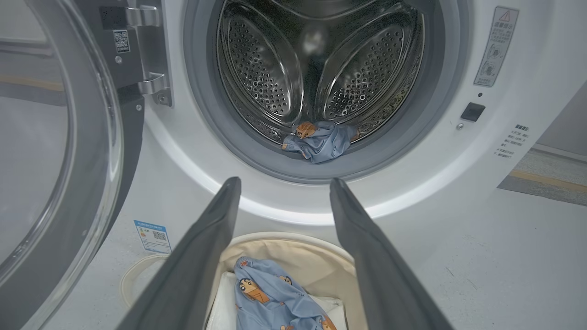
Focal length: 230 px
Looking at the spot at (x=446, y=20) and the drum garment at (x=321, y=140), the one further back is the drum garment at (x=321, y=140).
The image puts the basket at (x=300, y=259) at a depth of 42.5 cm.
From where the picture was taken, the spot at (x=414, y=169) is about 33.9 cm away.
